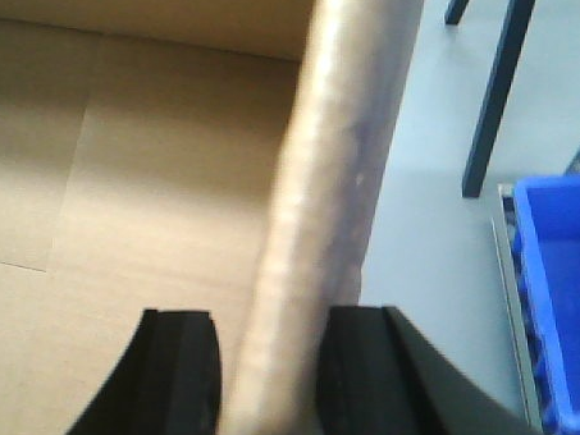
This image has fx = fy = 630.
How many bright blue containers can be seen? There is one bright blue container.
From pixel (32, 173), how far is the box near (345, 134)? approximately 10.7 inches
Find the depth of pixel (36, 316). approximately 12.9 inches
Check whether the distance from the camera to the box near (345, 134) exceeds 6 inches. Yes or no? no
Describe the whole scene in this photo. A blurry, pale beige, elongated object runs up the middle of the view, with dark gripper fingers at the bottom edge. Behind it is a flat tan surface on the left and a grey area on the right. A bright blue container is partly visible at the right edge, below a dark post.
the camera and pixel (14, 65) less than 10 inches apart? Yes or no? no
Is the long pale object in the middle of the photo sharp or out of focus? It is out of focus.
